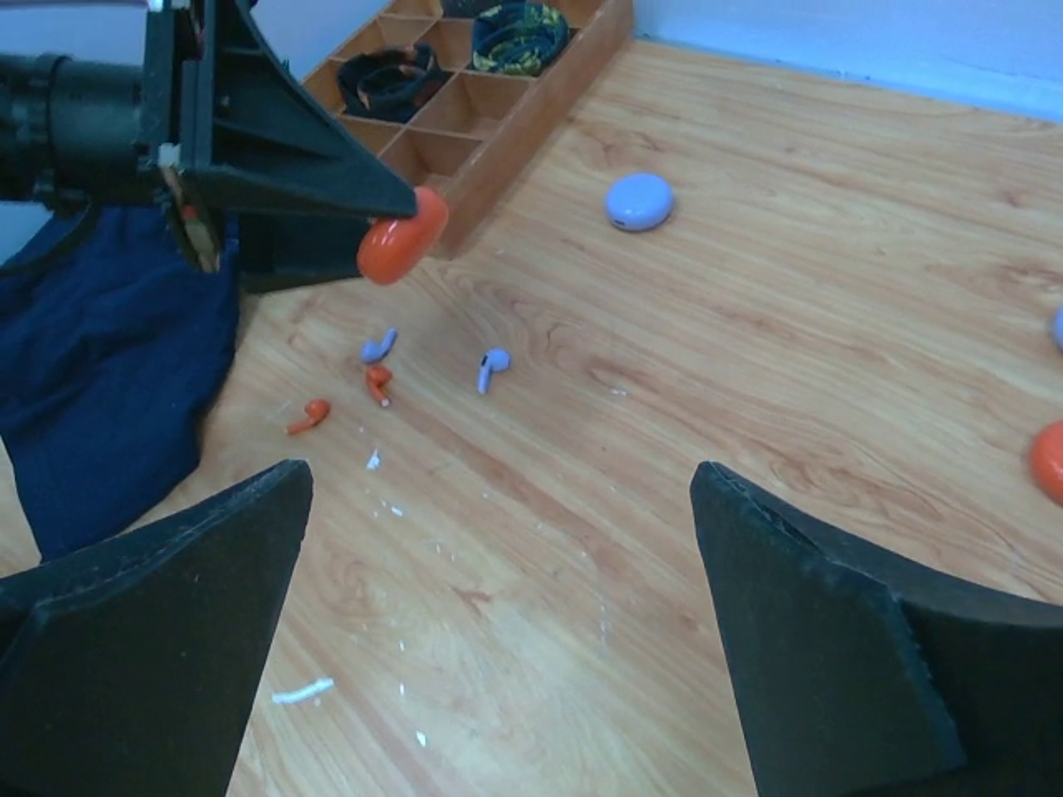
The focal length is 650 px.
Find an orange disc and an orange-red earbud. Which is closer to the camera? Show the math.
Orange disc: pixel (392, 248), depth ≈ 26.8 cm
Orange-red earbud: pixel (319, 407), depth ≈ 43.6 cm
Depths: 26.8 < 43.6
Closer to the camera: orange disc
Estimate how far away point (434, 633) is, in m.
0.337
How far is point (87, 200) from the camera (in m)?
0.258
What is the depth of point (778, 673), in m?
0.101
